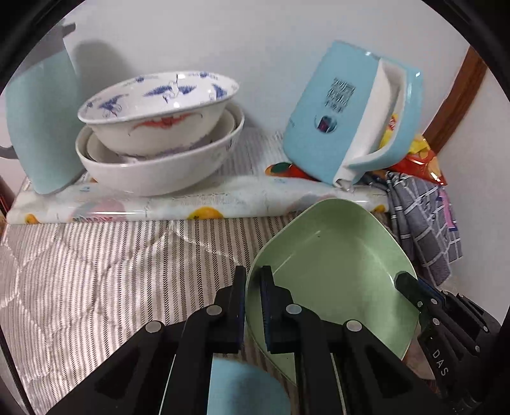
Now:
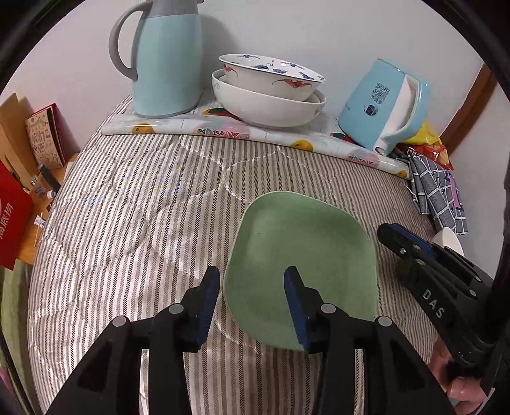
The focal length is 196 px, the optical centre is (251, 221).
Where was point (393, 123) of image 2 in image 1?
[363, 141]
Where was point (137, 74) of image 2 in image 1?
[16, 153]
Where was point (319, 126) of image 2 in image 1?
[250, 159]
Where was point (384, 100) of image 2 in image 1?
[346, 106]
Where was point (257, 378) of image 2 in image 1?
out of view
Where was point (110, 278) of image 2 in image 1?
out of view
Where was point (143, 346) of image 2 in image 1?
on the gripper
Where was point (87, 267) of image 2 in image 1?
out of view
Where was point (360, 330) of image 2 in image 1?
on the gripper
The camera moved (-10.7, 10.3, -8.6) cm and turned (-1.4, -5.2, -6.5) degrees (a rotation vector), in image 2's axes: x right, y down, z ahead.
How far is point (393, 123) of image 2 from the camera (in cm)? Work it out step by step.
Same point in image 1: (363, 141)
Lens distortion: too large to triangulate
Depth by eye ≈ 26.3 cm
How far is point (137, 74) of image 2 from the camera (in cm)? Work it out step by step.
Same point in image 1: (16, 153)
Lens distortion: too large to triangulate
Depth by eye ≈ 20.2 cm
